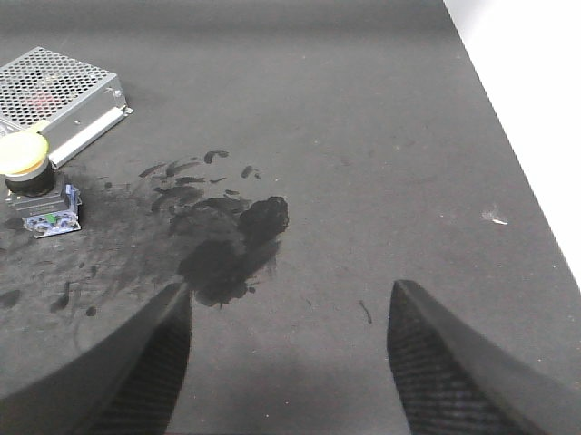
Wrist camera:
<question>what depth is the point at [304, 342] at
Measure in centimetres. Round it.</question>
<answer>29 centimetres</answer>
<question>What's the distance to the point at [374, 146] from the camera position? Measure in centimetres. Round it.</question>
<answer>41 centimetres</answer>
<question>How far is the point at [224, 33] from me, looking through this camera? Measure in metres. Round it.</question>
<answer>0.55 metres</answer>
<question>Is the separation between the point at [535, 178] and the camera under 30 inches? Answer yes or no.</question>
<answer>Yes</answer>
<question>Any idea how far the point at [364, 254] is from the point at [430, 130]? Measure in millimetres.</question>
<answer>160 millimetres</answer>
